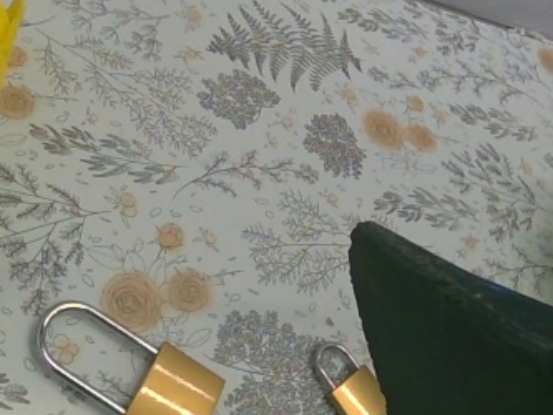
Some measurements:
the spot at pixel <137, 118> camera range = 46.9 centimetres
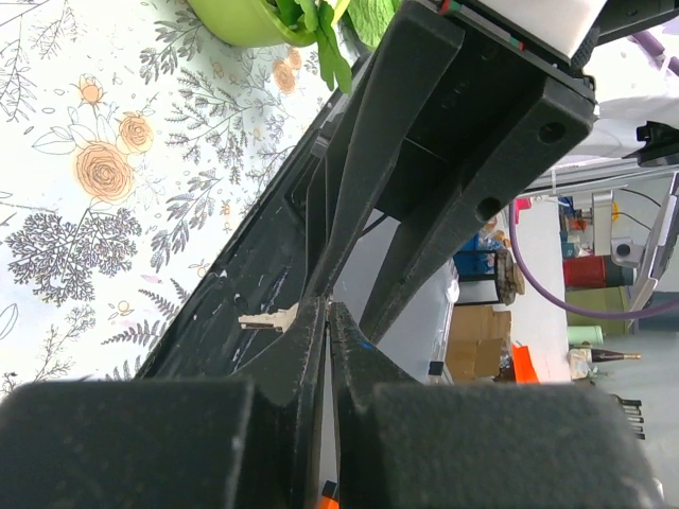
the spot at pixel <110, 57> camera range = 28.9 centimetres
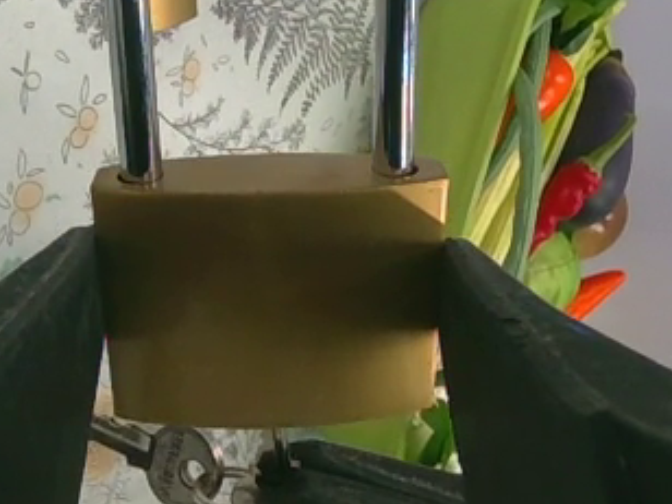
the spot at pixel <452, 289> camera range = 13.8 centimetres
